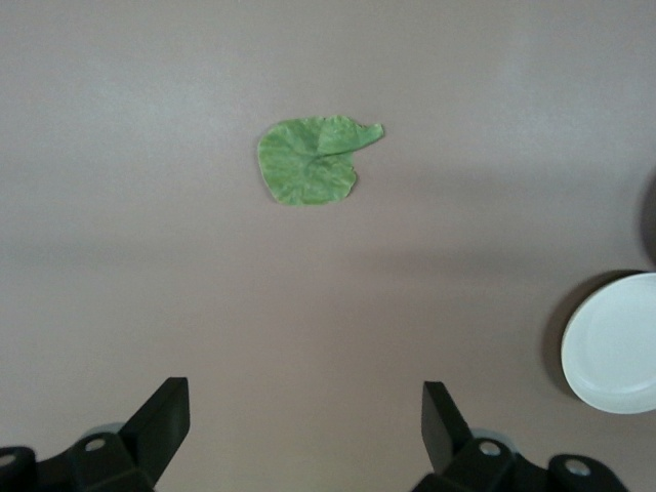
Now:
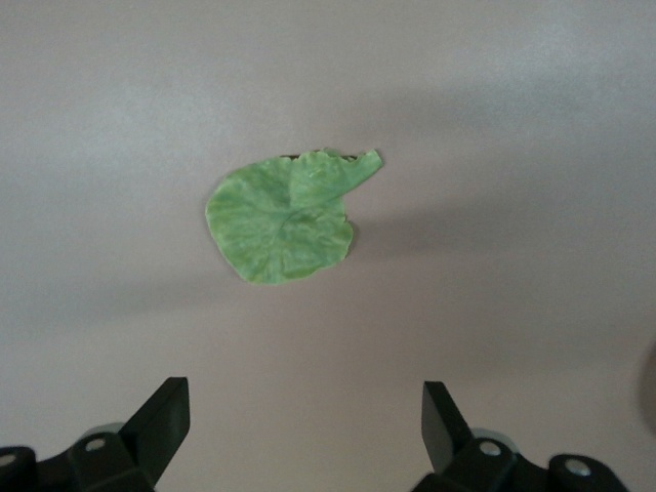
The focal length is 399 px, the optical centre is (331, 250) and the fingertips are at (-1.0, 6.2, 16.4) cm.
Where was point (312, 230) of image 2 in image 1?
[328, 172]
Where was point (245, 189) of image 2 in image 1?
[288, 134]
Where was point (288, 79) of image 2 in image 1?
[329, 65]
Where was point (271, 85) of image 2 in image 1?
[317, 67]
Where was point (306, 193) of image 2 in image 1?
[330, 143]
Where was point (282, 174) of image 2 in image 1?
[315, 129]
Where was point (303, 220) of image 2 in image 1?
[323, 164]
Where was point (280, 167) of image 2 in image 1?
[315, 123]
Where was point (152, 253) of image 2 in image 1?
[213, 170]
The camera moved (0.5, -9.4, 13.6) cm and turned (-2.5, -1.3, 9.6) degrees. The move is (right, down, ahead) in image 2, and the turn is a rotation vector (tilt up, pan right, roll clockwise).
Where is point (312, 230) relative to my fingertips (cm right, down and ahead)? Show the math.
Same point in image 1: (328, 172)
Lens distortion: small
Corrected for the turn = (328, 172) rotated by (2.5, 1.3, -9.6) degrees = (322, 155)
Disparity in y = 155 - 230 = -75 px
Pixels from centre = 155 - 250 = -95 px
Depth = (focal length * move down - pixels from centre * move ahead) / disparity = (399 * (-9.4) - (-95) * 13.6) / (-75) = (-3750.6 - (-1292)) / (-75) = -2458.6 / (-75) = 32.8 cm
Right of the camera = (x - centre x) * depth / focal length = (312 - 331) * 32.8 / 399 = -1.6 cm
Down from the camera = (y - centre y) * depth / focal length = (230 - 250) * 32.8 / 399 = -1.6 cm
From the fingertips = (right, down, depth) - fingertips = (-1.6, -1.6, 32.8) - (-1.0, 6.2, 16.4) = (-0.6, -7.8, 16.4) cm
Between the fingers? no
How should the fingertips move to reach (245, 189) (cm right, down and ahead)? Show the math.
Same point in image 1: (288, 134)
Lens distortion: small
Corrected for the turn = (288, 134) rotated by (2.5, 1.3, -9.6) degrees = (276, 123)
Disparity in y = 123 - 189 = -66 px
Pixels from centre = 123 - 250 = -127 px
Depth = (focal length * move down - pixels from centre * move ahead) / disparity = (399 * (-9.4) - (-127) * 13.6) / (-66) = (-3750.6 - (-1727.2)) / (-66) = -2023.4 / (-66) = 30.7 cm
Right of the camera = (x - centre x) * depth / focal length = (245 - 331) * 30.7 / 399 = -6.6 cm
Down from the camera = (y - centre y) * depth / focal length = (189 - 250) * 30.7 / 399 = -4.7 cm
From the fingertips = (right, down, depth) - fingertips = (-6.6, -4.7, 30.7) - (-1.0, 6.2, 16.4) = (-5.6, -10.9, 14.3) cm
Between the fingers? no
